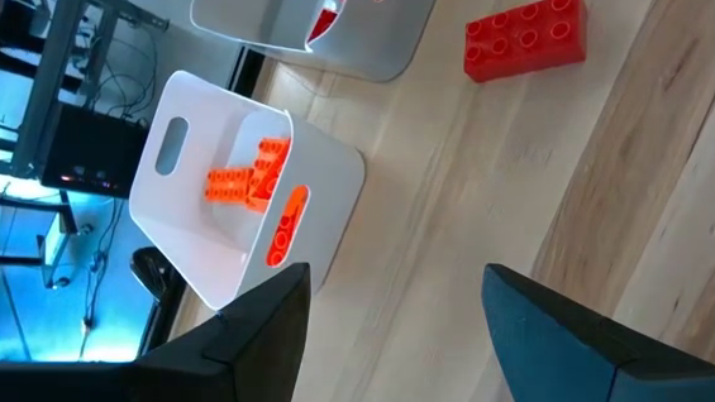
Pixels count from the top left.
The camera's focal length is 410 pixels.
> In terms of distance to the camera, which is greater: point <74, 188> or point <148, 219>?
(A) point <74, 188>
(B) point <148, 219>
A
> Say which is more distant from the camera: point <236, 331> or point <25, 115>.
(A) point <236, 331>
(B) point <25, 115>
B
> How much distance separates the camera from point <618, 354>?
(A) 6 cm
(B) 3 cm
A
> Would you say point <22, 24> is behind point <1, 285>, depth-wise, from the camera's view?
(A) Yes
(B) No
B
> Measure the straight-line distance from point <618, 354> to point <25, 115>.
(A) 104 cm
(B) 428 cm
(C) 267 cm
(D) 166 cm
C
